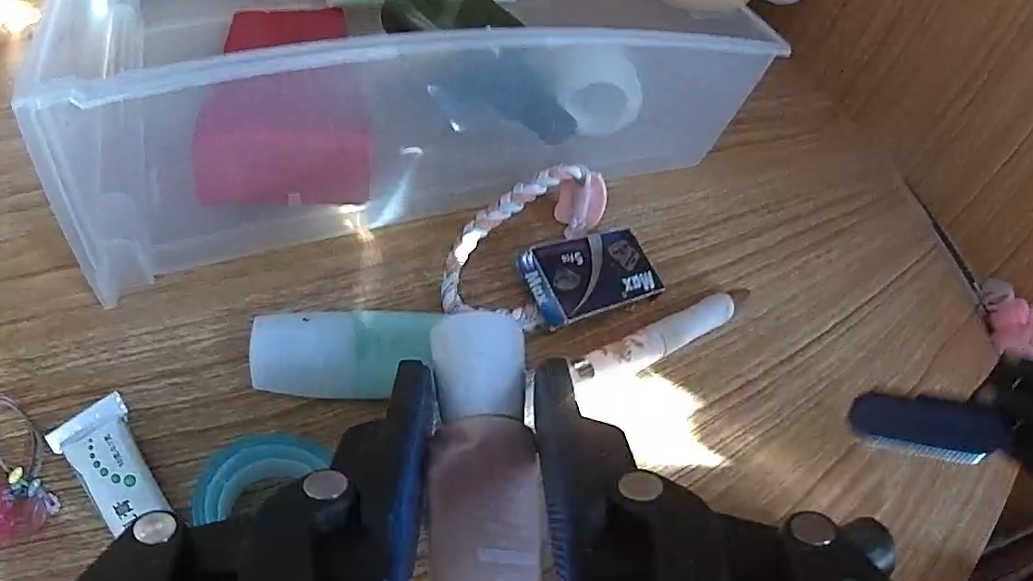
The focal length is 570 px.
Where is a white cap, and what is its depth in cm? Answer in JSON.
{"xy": [478, 367], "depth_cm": 11.0}
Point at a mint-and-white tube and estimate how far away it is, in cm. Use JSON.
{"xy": [347, 352], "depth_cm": 14.1}
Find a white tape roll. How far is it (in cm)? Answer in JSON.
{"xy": [600, 93], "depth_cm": 17.6}
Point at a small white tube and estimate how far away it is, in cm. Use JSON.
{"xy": [105, 465], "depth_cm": 10.5}
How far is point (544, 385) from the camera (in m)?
0.110
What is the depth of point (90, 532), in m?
0.101
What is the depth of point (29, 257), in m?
0.141
